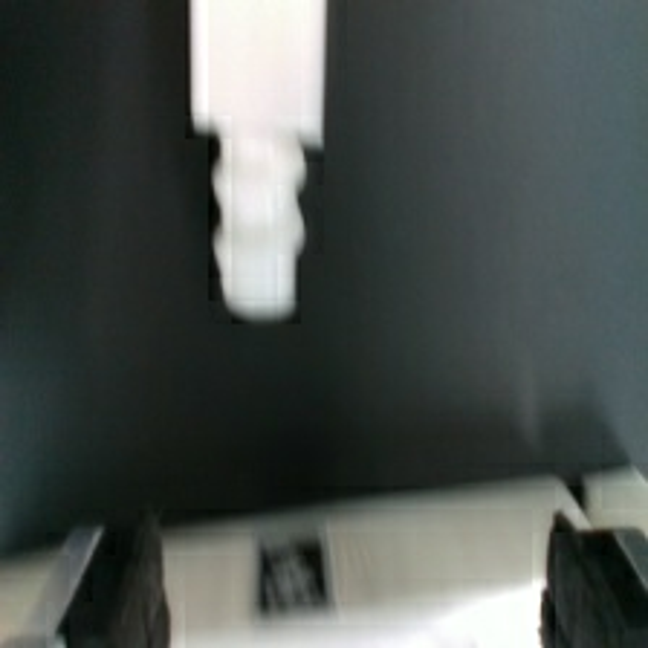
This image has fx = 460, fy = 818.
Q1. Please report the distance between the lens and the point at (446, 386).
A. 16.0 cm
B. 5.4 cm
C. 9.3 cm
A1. A

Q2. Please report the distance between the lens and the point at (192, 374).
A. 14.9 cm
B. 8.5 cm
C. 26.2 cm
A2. A

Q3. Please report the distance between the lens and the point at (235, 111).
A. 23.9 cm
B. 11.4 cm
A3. B

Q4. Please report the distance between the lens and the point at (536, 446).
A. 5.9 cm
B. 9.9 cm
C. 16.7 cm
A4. C

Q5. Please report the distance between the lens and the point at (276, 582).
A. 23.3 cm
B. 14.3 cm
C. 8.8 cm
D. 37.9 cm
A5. B

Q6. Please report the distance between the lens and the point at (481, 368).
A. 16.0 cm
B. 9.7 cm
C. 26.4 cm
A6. A

